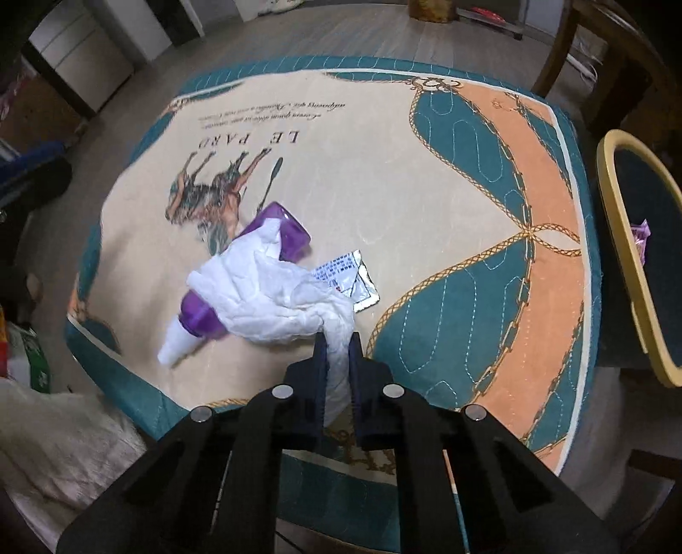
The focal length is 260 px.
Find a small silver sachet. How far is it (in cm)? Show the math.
Position in the image: (354, 277)
Edges: (333, 259), (358, 312)
Size in pixels = sqrt((358 - 333)**2 + (312 - 259)**2) = 59 px
Actual size ~ 3.4 cm
Distance = focal length * actual size / size in pixels = 260 * 3.4 / 59 = 15.0 cm
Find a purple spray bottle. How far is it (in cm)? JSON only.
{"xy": [285, 230], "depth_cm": 13.2}
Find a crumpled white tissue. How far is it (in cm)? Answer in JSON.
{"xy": [273, 290], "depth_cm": 11.8}
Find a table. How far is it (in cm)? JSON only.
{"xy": [426, 179], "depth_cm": 15.9}
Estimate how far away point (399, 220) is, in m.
0.155
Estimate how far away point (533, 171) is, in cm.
14.5
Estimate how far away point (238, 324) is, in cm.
11.6
